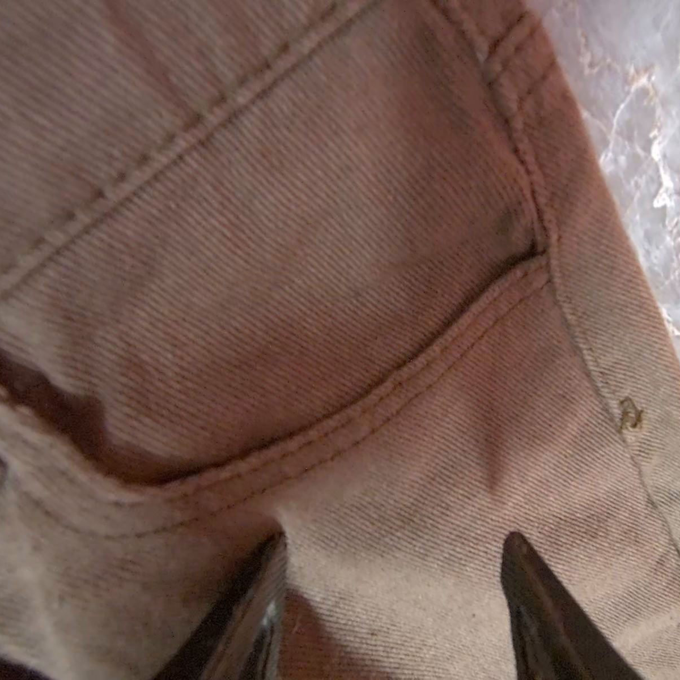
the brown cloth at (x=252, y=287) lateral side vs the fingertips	left
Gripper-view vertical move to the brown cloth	up
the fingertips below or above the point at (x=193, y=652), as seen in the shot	above
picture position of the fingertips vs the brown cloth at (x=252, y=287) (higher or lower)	lower
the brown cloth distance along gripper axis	1.7 cm
